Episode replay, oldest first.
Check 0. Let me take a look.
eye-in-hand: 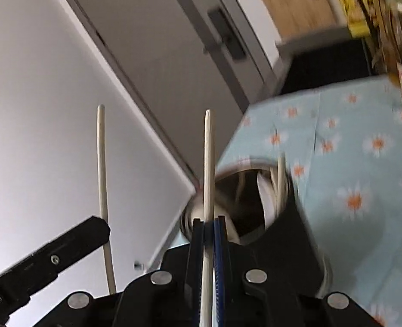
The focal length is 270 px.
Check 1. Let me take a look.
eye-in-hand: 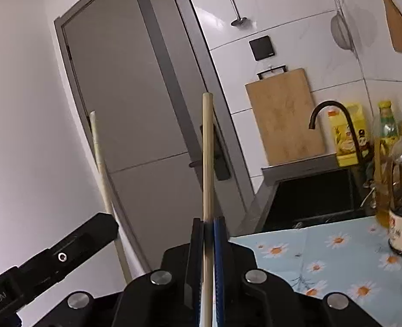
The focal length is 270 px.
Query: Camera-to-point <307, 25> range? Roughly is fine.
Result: around 89 centimetres
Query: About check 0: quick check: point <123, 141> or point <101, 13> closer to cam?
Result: point <101, 13>
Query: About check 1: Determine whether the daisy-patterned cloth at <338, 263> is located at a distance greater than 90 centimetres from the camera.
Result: no
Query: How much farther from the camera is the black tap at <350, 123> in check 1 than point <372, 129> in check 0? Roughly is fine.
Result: 39 centimetres
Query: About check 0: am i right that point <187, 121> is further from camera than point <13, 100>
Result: yes
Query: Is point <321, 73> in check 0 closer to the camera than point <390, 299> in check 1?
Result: no
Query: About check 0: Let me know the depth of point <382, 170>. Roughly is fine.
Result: around 34 centimetres
